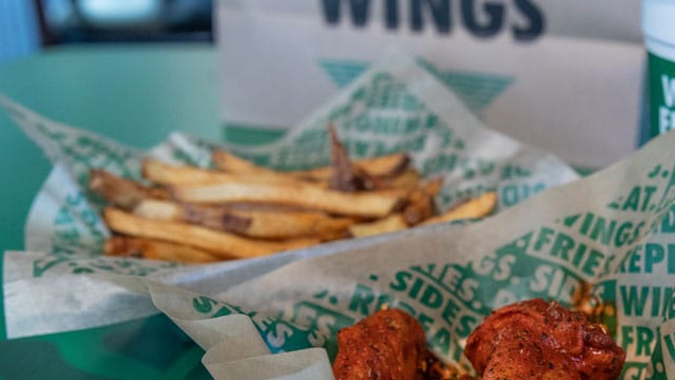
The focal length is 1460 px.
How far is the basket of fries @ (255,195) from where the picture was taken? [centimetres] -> That's 67.8 cm.
